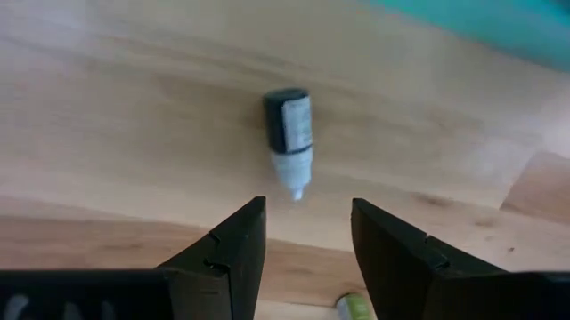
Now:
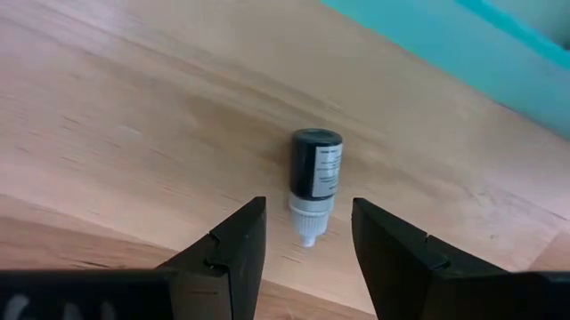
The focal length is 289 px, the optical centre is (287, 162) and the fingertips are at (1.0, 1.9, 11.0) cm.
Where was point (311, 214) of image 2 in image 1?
[292, 168]
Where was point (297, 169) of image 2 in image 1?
[272, 128]
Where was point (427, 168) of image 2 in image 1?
[390, 108]
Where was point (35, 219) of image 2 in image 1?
[46, 215]
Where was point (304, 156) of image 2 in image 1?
[274, 114]
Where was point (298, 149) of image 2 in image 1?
[270, 110]
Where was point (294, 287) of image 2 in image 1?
[291, 240]
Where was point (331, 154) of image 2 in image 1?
[300, 108]
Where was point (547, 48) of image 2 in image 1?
out of view
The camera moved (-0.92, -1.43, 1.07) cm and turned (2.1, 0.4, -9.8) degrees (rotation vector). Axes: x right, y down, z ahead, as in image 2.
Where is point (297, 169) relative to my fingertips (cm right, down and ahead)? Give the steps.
Match in image 1: (272, 128)
Lens distortion: small
Corrected for the turn = (272, 128) rotated by (-2.1, -0.4, 9.8) degrees = (275, 136)
Disparity in y = 136 − 169 = -33 px
Pixels from centre = 136 − 162 = -26 px
Depth = (focal length × move down − pixels from centre × move ahead) ÷ disparity = (289 × (-1.43) − (-26) × 1.07) ÷ (-33) = (-413.27 − (-27.82)) ÷ (-33) = -385.45 ÷ (-33) = 11.7 cm
Right of the camera = (x − centre x) × depth ÷ focal length = (297 − 287) × 11.7 ÷ 289 = 0.4 cm
Down from the camera = (y − centre y) × depth ÷ focal length = (169 − 162) × 11.7 ÷ 289 = 0.3 cm
Offset = (right, down, depth) − fingertips = (0.4, 0.3, 11.7) − (1.0, 1.9, 11.0) = (-0.6, -1.6, 0.7) cm
Between the fingers? maybe
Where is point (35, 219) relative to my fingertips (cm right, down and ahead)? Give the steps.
Match in image 1: (46, 215)
Lens distortion: small
Corrected for the turn = (46, 215) rotated by (-2.1, -0.4, 9.8) degrees = (35, 184)
Disparity in y = 184 − 219 = -35 px
Pixels from centre = 184 − 162 = 22 px
Depth = (focal length × move down − pixels from centre × move ahead) ÷ disparity = (289 × (-1.43) − 22 × 1.07) ÷ (-35) = (-413.27 − 23.54) ÷ (-35) = -436.81 ÷ (-35) = 12.5 cm
Right of the camera = (x − centre x) × depth ÷ focal length = (35 − 287) × 12.5 ÷ 289 = -10.9 cm
Down from the camera = (y − centre y) × depth ÷ focal length = (219 − 162) × 12.5 ÷ 289 = 2.5 cm
Offset = (right, down, depth) − fingertips = (-10.9, 2.5, 12.5) − (1.0, 1.9, 11.0) = (-11.9, 0.6, 1.5) cm
Between the fingers? no
